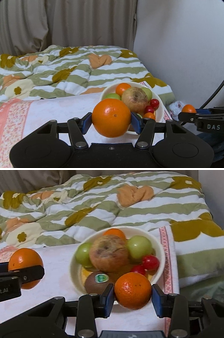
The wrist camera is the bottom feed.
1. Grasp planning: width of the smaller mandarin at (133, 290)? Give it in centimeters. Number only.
3.1
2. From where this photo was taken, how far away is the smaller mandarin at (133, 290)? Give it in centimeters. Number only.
12.7
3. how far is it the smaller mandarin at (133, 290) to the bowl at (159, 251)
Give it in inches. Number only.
7.9
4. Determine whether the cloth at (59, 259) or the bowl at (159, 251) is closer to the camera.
bowl
